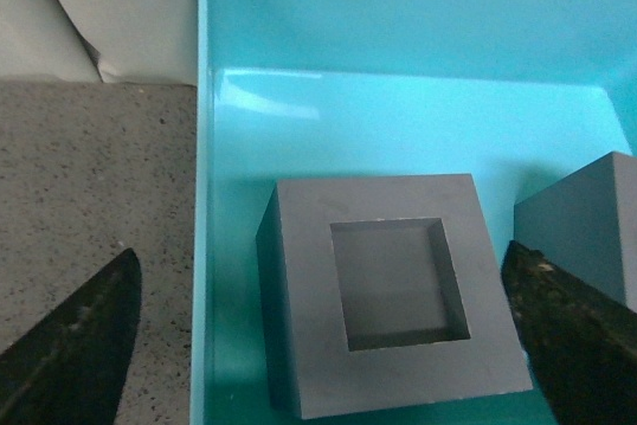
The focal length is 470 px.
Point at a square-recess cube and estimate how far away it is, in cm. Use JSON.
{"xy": [390, 294], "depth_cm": 18.9}
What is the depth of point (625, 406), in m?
0.070
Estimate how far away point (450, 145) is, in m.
0.313
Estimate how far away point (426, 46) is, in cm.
30.0
